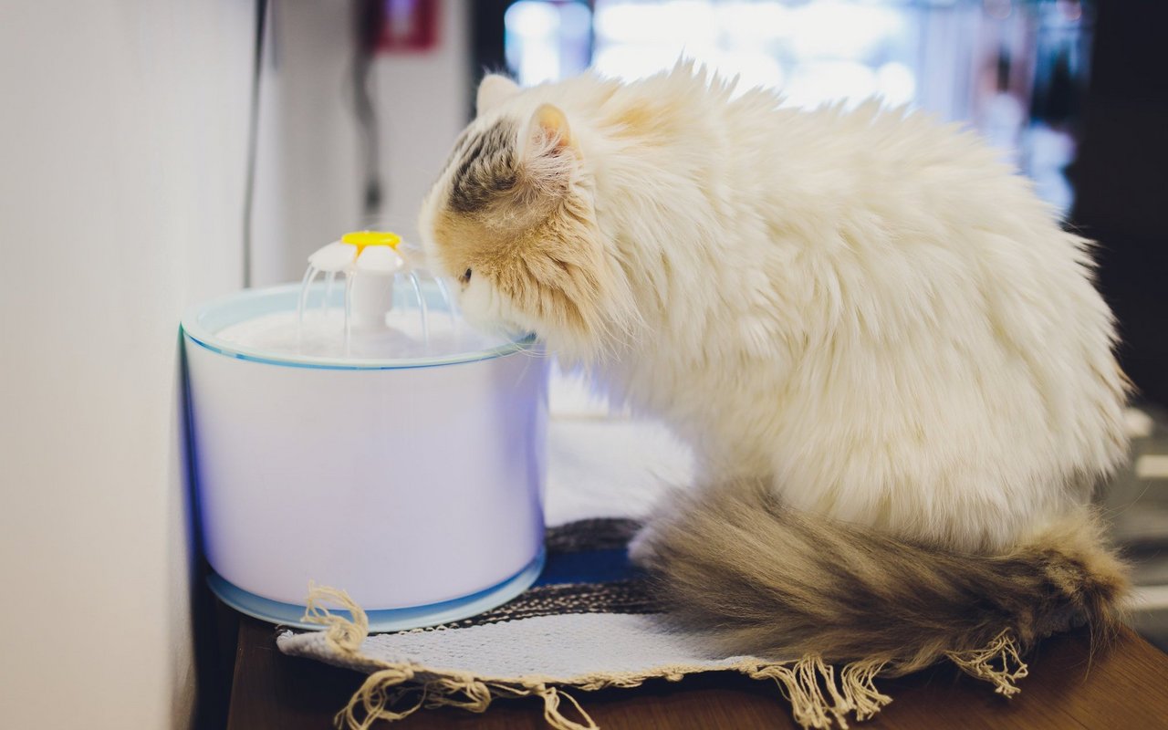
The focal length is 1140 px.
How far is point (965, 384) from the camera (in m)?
0.609
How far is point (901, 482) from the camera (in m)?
0.600
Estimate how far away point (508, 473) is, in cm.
60.4
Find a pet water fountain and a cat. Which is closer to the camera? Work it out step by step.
Pet water fountain: at (365, 442), depth ≈ 55.4 cm
Cat: at (810, 354), depth ≈ 62.9 cm
Compare the depths: 55.4 < 62.9
Closer: pet water fountain
